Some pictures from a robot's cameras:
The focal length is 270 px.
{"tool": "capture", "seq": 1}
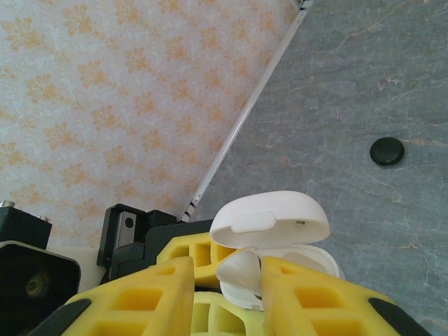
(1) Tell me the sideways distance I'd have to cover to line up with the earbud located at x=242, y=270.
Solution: Right 6 mm
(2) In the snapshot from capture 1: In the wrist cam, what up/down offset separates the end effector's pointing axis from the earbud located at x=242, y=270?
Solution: Down 8 mm
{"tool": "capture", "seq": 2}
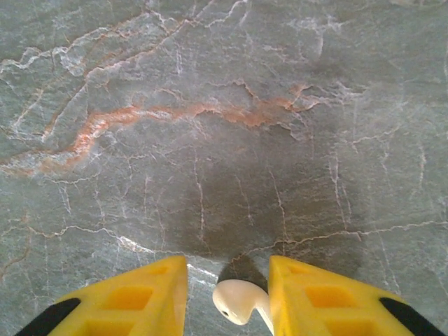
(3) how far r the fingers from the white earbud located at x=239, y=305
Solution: 13 mm
